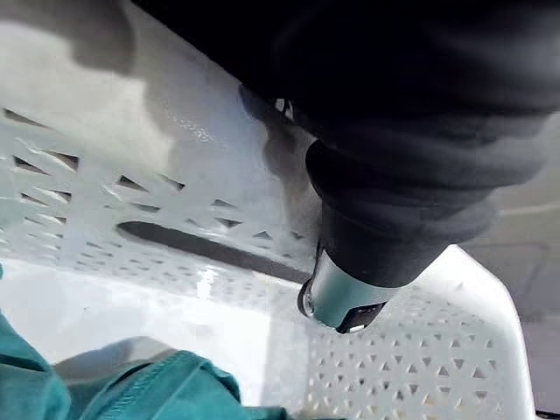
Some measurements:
Q1. Kindly provide the distance between pixel 117,316 and pixel 454,304.
A: 55.5 inches B: 30.6 inches C: 16.9 inches D: 9.3 inches
A1. D

Q2. So how far is pixel 230,115 from pixel 222,321?
A: 18.9 inches B: 4.3 inches C: 2.0 inches D: 9.0 inches
A2. D

Q3. what depth is pixel 399,233 at
A: 2.5 inches B: 1.3 inches C: 0.7 inches
A3. A

Q4. Quick one: how much further out is pixel 222,321 than pixel 456,311?
A: 3.8 inches B: 5.7 inches
A4. A

Q5. Estimate the camera's range to pixel 193,317.
A: 2.6 inches B: 9.5 inches C: 5.0 inches
A5. B

